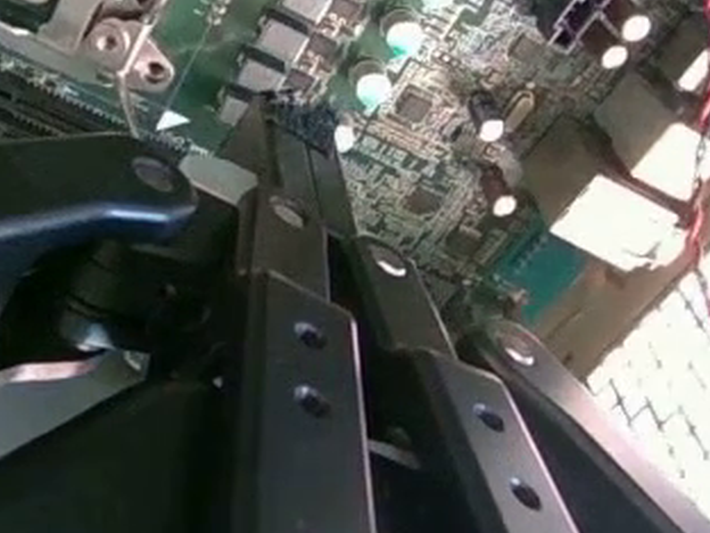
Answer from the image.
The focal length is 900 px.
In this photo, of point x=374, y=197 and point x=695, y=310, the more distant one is point x=374, y=197.
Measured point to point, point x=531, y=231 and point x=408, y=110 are five centimetres apart.
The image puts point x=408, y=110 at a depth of twenty-one centimetres.
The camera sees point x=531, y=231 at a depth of twenty-four centimetres.
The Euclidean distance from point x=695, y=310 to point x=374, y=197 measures eight centimetres.
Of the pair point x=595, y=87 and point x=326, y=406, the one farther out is point x=595, y=87.
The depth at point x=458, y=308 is twenty-five centimetres.
